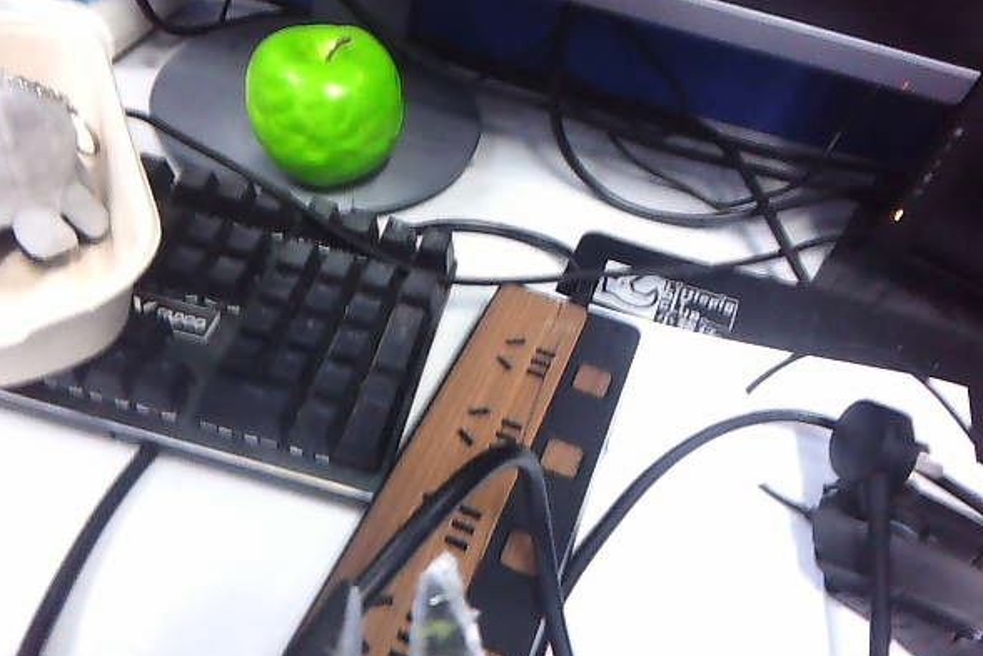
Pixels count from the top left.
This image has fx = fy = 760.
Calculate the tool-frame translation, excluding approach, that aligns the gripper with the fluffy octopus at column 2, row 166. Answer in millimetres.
167 mm to the left, then 29 mm down

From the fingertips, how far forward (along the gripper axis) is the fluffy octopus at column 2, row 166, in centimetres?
around 20.3 cm

